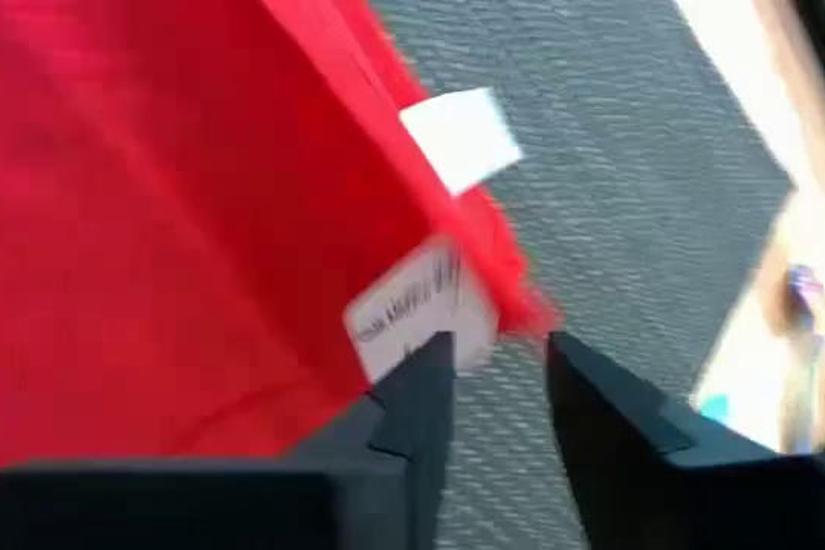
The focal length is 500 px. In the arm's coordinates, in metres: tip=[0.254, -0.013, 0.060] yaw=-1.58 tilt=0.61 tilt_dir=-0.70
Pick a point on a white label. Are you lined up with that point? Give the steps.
White label: pixel (454, 122)
Where the gripper would land if it went straight down: (412, 346)
Gap right in the picture ~ 0.015 m
Gap up in the picture ~ 0.085 m
Picture right, in the arm's axes = (cos(yaw), sin(yaw)) = (cos(-1.58), sin(-1.58)) = (-0.009, -1.000)
Picture up, in the arm's axes = (-sin(yaw), cos(yaw)) = (1.000, -0.009)
Move = gap right * picture right + gap up * picture up = 0.015 * (-0.009, -1.000) + 0.085 * (1.000, -0.009) = (0.085, -0.016) m
Target = tip + move = (0.254, -0.013) + (0.085, -0.016) = (0.339, -0.029) m
Length of the move = sqrt(0.085**2 + (-0.016)**2) = 0.086 m
Lined up (within 0.02 m)? 0.086 >= 0.02, so no
